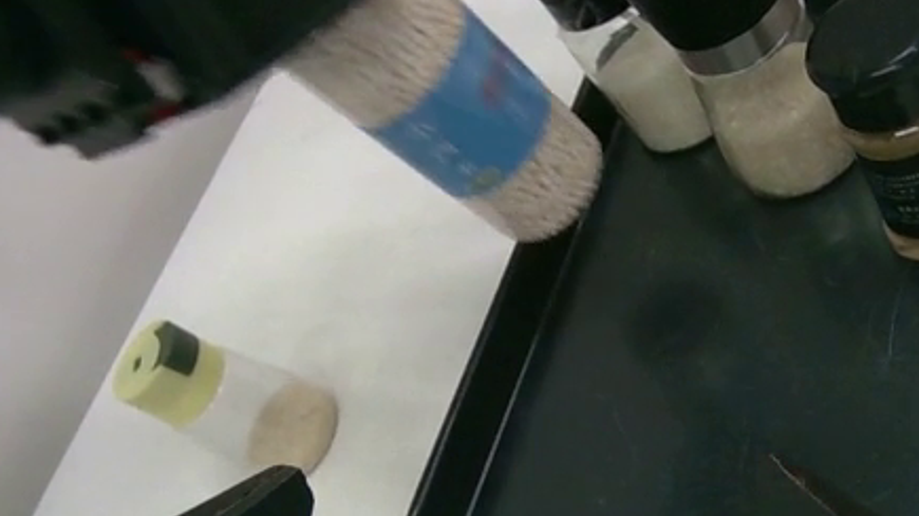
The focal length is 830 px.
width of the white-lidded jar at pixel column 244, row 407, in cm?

5.1 centimeters

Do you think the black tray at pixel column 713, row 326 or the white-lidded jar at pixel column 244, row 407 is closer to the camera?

The black tray

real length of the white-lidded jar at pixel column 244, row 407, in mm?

118 millimeters

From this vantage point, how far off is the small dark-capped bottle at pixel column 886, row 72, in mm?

242 millimeters

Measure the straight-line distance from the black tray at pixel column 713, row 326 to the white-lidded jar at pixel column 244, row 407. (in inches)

9.8 inches

